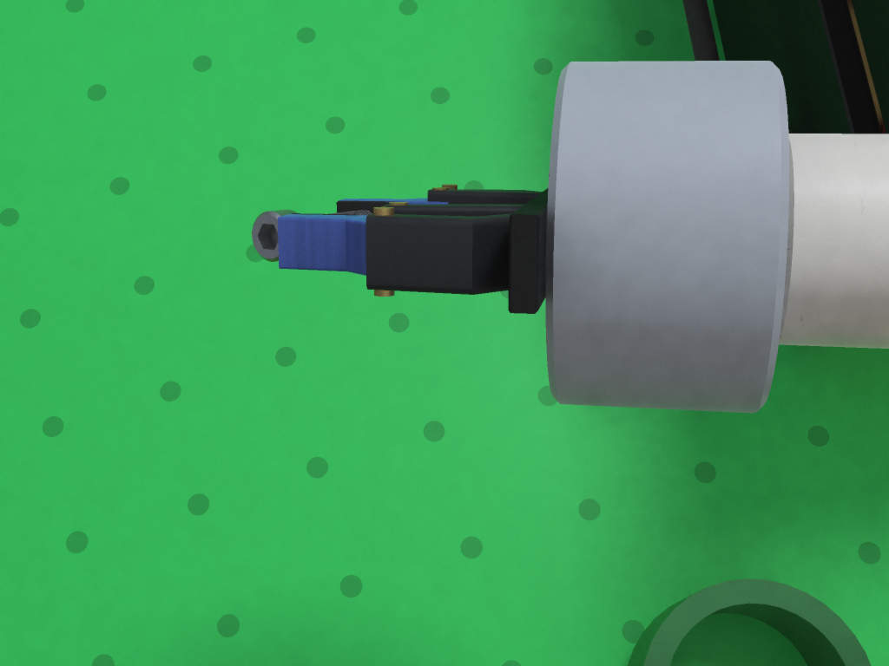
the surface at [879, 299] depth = 24.5 cm.
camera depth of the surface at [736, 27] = 56.7 cm.
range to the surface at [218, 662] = 50.2 cm.
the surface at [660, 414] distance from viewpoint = 53.7 cm.
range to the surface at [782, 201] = 22.8 cm.
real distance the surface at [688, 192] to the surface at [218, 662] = 35.7 cm.
